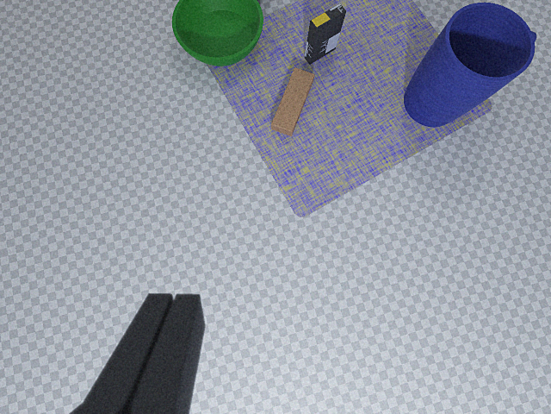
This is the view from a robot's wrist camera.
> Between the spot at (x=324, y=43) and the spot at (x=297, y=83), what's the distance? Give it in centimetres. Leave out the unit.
5
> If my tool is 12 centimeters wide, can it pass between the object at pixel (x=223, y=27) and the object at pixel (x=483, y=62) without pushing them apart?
Yes
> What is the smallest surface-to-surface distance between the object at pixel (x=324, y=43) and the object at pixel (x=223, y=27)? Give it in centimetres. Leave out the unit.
5
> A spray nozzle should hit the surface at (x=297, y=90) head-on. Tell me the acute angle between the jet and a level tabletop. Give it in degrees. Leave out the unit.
90
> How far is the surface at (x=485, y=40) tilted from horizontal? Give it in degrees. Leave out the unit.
89
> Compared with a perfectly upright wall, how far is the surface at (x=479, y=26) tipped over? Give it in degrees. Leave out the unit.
0
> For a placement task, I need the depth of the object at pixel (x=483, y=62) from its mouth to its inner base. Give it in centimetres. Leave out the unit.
10
